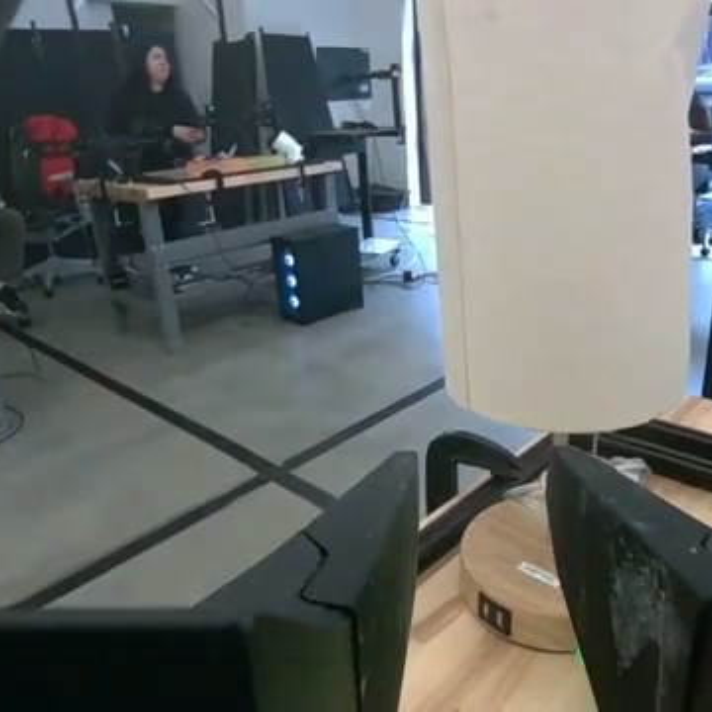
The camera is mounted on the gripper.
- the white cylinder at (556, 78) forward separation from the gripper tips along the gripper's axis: 23.2 cm.
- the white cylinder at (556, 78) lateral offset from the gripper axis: Right 4.8 cm.
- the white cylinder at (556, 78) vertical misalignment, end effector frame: Up 7.9 cm.
